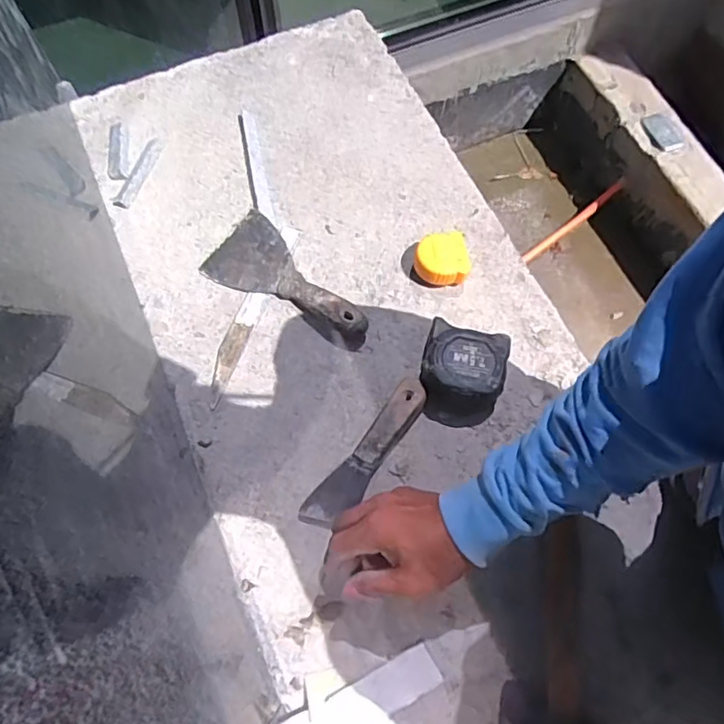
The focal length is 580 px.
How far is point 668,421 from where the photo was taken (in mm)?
370

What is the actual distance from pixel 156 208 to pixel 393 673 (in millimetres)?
573

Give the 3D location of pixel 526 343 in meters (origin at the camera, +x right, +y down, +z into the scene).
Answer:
(0.181, -0.020, 0.641)

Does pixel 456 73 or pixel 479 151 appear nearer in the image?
pixel 456 73

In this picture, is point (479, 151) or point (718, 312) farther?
point (479, 151)

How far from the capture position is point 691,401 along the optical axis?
0.362 meters

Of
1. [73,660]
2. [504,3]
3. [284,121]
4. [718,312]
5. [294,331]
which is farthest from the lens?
[504,3]

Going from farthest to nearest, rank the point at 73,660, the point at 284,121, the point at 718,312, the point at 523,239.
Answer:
the point at 523,239, the point at 284,121, the point at 718,312, the point at 73,660

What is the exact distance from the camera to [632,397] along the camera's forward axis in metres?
0.370

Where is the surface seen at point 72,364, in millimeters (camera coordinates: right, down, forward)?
(-315, 2, 634)

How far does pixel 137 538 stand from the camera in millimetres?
548

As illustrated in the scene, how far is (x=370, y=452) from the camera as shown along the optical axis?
57.5 centimetres

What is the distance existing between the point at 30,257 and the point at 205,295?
21.3 cm

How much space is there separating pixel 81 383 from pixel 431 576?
1.379 ft

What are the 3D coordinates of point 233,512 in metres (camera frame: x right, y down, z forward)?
(-0.126, 0.147, 0.571)

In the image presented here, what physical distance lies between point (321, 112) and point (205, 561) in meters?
0.564

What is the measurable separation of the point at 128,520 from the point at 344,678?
9.71 inches

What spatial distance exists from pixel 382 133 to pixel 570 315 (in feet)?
2.934

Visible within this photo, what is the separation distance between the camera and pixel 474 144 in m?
1.668

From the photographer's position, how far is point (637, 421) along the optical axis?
0.375 meters

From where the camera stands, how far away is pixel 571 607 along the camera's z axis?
552 millimetres

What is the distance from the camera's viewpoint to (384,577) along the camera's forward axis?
1.511 feet

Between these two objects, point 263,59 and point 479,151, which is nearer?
point 263,59
